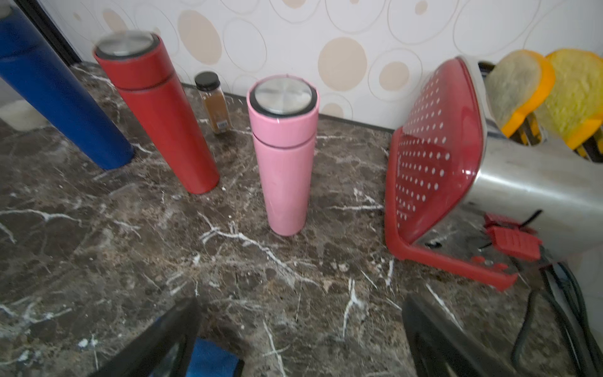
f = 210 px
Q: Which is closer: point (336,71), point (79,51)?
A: point (336,71)
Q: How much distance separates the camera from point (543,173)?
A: 7.7 inches
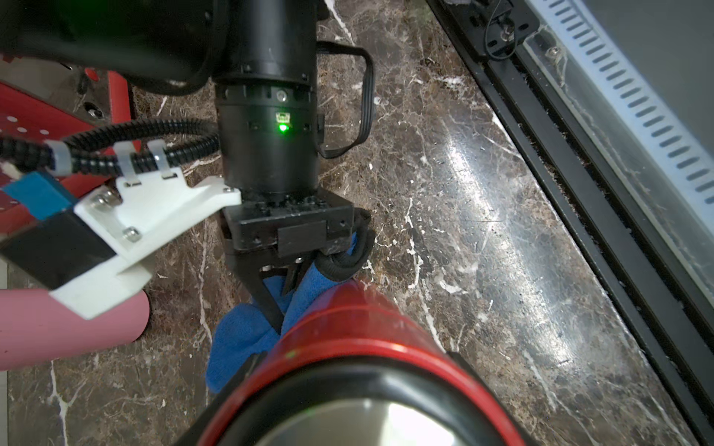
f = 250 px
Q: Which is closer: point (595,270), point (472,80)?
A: point (595,270)
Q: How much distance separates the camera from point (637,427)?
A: 7.9 inches
